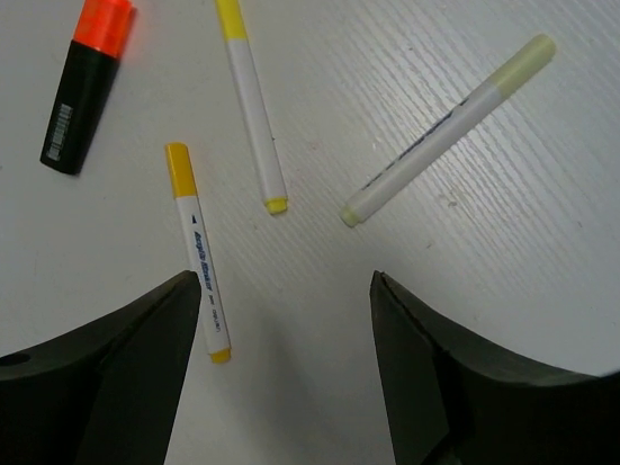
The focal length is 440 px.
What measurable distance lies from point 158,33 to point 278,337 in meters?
0.18

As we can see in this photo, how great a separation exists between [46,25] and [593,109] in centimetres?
30.5

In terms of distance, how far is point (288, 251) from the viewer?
236 mm

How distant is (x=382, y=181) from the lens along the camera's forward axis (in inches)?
8.64

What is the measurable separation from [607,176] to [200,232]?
202mm

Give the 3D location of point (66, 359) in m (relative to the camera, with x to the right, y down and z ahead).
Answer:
(-0.042, 0.022, 0.075)

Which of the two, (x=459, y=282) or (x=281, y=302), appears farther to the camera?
(x=281, y=302)

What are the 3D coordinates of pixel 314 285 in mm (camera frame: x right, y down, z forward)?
(2, 28, 233)

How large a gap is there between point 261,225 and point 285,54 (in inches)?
3.59

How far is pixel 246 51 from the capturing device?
0.24m

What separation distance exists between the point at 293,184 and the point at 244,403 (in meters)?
0.12

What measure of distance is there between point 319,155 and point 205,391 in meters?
0.15

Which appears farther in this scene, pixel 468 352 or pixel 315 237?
pixel 315 237

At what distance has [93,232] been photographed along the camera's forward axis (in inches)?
10.33

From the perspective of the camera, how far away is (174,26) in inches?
9.65

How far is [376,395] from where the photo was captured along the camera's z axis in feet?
0.75

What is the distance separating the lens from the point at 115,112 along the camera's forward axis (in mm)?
256

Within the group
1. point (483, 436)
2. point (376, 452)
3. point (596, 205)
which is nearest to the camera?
point (483, 436)

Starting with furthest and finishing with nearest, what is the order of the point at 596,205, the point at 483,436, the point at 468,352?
1. the point at 596,205
2. the point at 468,352
3. the point at 483,436

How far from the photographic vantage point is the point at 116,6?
9.42 inches

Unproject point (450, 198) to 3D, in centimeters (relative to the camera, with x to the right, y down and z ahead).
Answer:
(6.9, -1.7, 21.6)

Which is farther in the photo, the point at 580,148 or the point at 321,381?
the point at 321,381

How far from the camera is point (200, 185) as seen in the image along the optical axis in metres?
0.24
